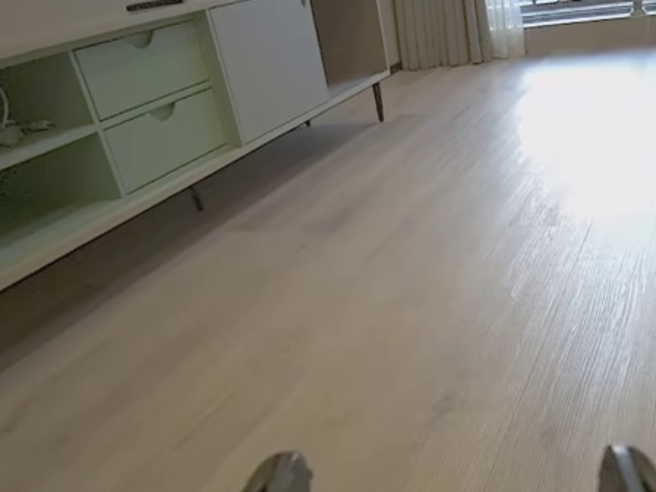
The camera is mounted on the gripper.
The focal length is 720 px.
The point at <650, 95> or the point at <0, 56>: which one is farther away from the camera? The point at <650, 95>
Between the point at <535, 40> and the point at <0, 56>, what's the distance? 2.54 m
What is the depth value of the point at <132, 305>? 1.53 m
Now find how far the point at <640, 191> is from the point at <650, 95>. 0.90 m
Need depth of the point at <330, 343> from the camera. 1.20 m
Verify: the point at <535, 40> has smaller depth from the camera than the point at <640, 191>. Reply YES or NO. NO
If you measured straight from the point at <132, 305> to the point at <542, 235> with a ruler, what would you get? 0.83 m
Give me the range from the camera to the point at <542, 235>. 1.43 m
